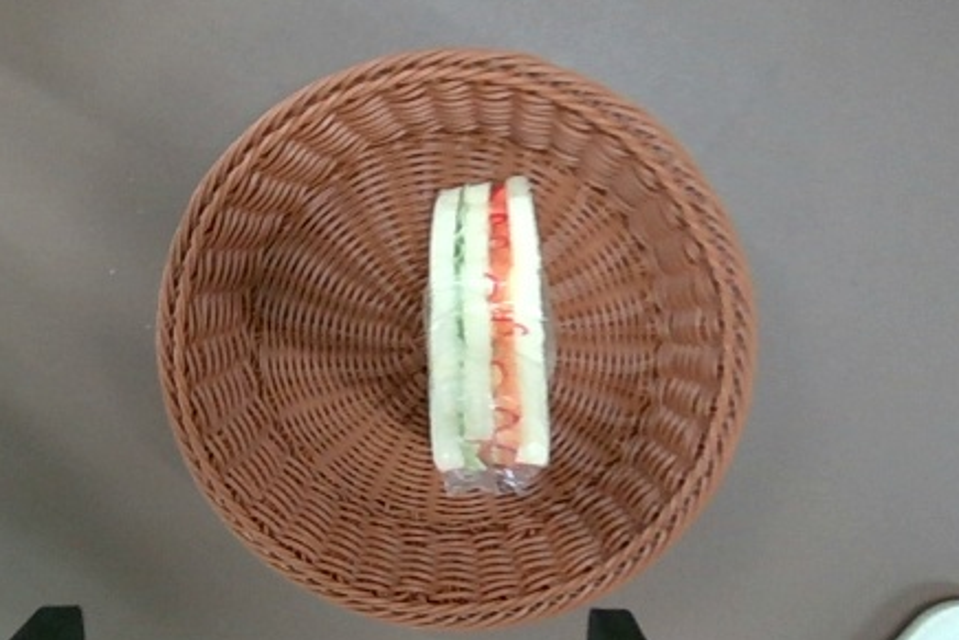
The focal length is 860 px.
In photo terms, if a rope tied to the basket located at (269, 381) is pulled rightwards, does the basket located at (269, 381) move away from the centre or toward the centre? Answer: Toward the centre.
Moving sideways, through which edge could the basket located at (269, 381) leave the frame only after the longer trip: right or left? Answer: Right.
